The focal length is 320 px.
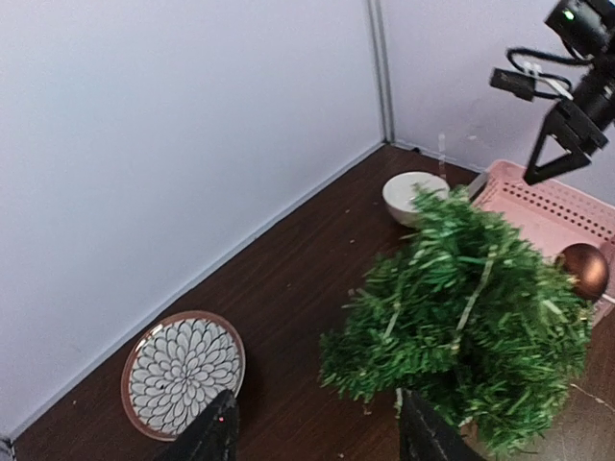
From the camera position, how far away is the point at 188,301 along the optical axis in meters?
0.541

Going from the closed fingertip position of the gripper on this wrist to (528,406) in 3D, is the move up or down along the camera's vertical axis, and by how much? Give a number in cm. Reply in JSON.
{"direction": "down", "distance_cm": 4.3}

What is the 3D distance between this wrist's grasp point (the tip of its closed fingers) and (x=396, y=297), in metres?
0.112

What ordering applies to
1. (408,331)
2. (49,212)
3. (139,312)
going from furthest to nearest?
(139,312)
(49,212)
(408,331)

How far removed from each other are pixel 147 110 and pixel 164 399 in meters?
0.427

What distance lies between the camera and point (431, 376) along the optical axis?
20.3 centimetres

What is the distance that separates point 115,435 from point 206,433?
478mm

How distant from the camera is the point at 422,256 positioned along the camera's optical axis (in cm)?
16.6

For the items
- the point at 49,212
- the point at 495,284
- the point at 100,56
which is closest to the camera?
the point at 495,284

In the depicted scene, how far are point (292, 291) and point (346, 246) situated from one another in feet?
0.413

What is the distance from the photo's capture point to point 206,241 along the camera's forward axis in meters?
0.586

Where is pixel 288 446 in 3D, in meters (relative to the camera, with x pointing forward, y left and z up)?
(0.337, 0.033, -0.249)

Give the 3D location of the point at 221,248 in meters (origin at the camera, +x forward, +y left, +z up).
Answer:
(0.617, 0.186, -0.016)

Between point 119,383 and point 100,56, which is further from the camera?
point 119,383

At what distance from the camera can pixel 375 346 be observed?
0.627ft

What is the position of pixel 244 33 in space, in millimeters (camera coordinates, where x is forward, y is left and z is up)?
(467, 123, 354)

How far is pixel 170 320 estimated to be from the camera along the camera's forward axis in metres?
0.470

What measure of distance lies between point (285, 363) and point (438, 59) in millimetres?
674

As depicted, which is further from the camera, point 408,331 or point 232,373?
point 232,373

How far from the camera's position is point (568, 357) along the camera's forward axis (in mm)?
169

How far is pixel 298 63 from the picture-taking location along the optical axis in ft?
1.863

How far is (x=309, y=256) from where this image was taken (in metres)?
0.562

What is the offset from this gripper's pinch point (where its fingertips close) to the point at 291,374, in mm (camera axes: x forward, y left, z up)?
(316, 34, -127)

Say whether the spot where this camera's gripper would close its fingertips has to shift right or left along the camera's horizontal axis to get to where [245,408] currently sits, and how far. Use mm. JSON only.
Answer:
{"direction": "left", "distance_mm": 95}

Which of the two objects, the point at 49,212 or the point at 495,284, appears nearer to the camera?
the point at 495,284

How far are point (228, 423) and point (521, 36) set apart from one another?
0.696 m

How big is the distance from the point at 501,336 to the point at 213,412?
16.8 centimetres
